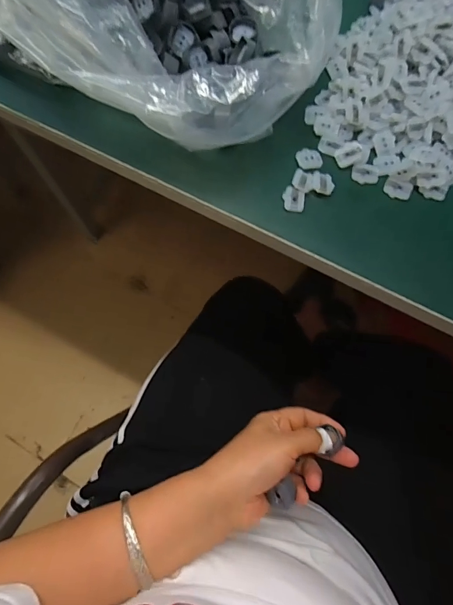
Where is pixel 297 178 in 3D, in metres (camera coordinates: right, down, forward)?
(0.060, -0.104, 0.316)

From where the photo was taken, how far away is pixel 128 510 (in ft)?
0.961

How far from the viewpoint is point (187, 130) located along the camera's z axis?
0.310 meters

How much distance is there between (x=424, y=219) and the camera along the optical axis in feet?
1.027

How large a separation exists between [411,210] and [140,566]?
35.2 cm

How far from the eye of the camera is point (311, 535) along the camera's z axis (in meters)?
0.357

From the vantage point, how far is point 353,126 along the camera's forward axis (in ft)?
1.086

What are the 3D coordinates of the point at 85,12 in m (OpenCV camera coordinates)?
(-0.097, -0.199, 0.259)

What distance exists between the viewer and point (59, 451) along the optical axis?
1.359 ft

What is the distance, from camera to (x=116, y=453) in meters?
0.478

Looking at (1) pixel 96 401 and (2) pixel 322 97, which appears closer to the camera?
(2) pixel 322 97

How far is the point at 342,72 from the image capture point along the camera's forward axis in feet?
1.164

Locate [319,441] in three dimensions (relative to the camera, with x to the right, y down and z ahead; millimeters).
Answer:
(82, 122, 332)

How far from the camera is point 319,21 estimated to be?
0.973 feet

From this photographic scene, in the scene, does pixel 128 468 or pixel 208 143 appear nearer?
pixel 208 143

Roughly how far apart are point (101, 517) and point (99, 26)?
36.5 cm

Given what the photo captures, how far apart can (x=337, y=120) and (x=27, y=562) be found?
1.421ft

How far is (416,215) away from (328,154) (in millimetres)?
91

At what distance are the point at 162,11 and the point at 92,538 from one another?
0.442 m

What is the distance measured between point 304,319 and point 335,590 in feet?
1.962

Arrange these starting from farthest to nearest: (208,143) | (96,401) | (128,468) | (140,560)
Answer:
(96,401) → (128,468) → (208,143) → (140,560)

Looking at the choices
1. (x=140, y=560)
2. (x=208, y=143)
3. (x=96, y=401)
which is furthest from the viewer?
(x=96, y=401)

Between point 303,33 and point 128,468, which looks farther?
point 128,468
